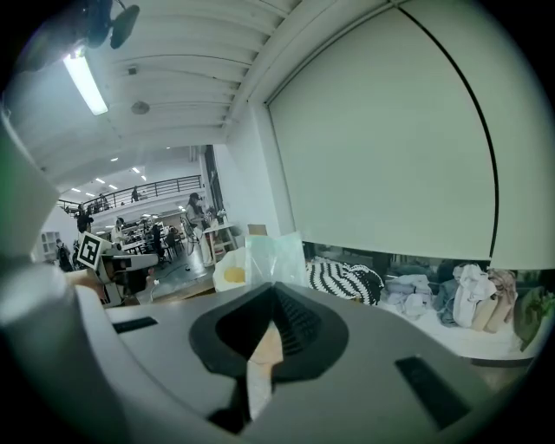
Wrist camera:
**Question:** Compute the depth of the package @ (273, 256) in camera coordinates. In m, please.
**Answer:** 0.12 meters.

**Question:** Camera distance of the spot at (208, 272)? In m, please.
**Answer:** 2.33 meters.

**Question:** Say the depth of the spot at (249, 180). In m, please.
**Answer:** 1.89 meters.

